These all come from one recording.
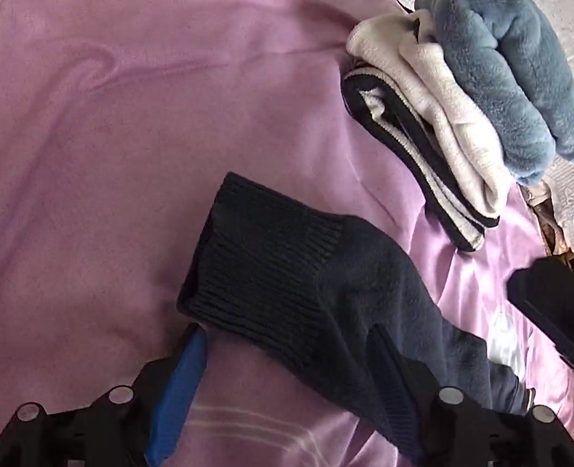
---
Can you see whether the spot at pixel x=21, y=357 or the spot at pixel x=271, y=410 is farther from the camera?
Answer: the spot at pixel x=271, y=410
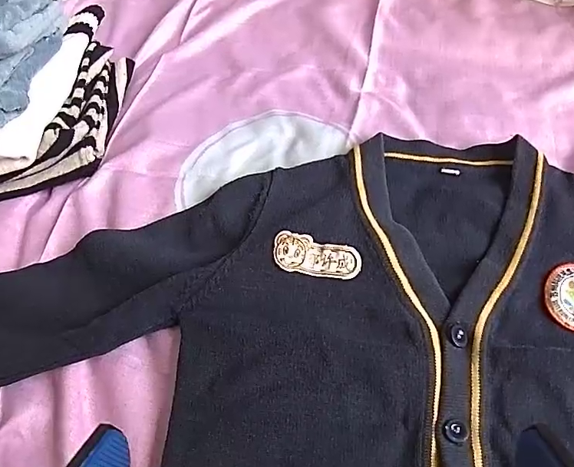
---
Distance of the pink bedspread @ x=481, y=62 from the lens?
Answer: 448 millimetres
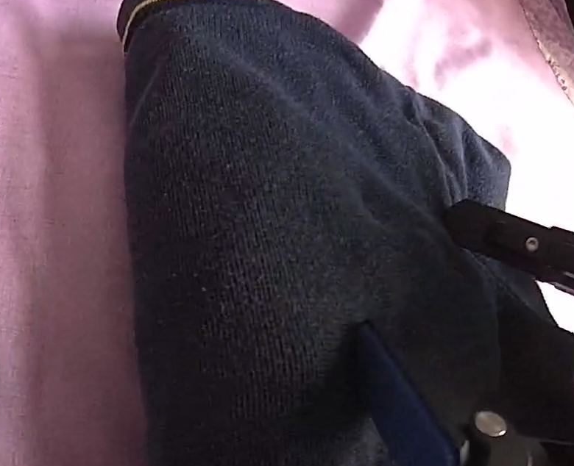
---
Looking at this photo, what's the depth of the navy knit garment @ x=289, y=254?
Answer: 114 millimetres
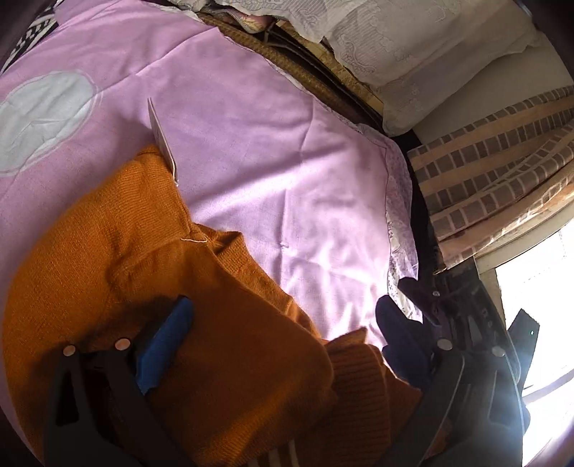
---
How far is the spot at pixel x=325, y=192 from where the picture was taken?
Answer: 318 millimetres
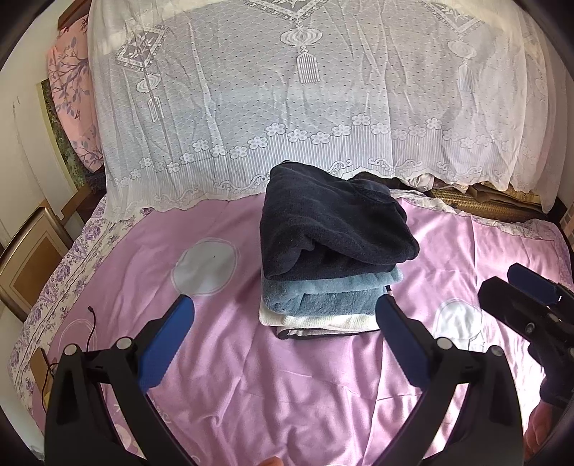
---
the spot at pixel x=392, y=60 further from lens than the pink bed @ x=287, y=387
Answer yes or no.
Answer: yes
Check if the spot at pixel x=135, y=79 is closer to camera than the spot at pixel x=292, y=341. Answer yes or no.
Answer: no
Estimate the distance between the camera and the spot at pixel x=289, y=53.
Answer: 402 millimetres
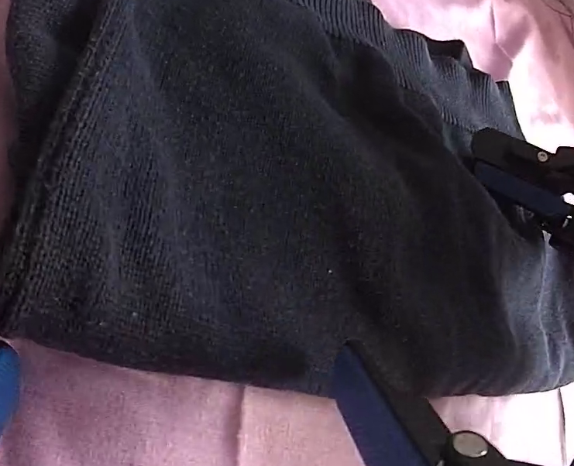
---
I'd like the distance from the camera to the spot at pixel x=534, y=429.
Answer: 233 millimetres
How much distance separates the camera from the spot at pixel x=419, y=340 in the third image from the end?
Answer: 68 millimetres
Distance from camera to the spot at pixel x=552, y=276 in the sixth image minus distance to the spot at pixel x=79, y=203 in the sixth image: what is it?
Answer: 187 millimetres
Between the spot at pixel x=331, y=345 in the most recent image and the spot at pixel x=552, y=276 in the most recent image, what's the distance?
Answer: 216 millimetres
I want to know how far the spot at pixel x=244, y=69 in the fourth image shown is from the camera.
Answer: 280 millimetres
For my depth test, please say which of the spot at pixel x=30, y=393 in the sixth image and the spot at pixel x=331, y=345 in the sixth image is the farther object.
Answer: the spot at pixel x=331, y=345 in the sixth image
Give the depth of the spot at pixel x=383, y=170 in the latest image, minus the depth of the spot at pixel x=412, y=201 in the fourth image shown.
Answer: -373 millimetres
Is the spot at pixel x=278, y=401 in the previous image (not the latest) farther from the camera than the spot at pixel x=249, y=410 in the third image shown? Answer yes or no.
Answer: yes
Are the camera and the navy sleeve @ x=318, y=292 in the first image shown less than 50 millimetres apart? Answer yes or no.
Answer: no
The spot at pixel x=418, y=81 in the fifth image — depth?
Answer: 387 millimetres
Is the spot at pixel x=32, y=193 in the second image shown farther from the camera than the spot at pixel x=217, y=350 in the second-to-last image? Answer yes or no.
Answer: yes
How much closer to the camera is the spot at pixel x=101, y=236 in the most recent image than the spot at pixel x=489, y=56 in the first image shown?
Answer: 74 millimetres
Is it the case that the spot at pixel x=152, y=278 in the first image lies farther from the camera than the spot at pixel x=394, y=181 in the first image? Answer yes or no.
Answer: no
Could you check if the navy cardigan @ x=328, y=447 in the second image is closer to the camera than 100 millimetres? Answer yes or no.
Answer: no
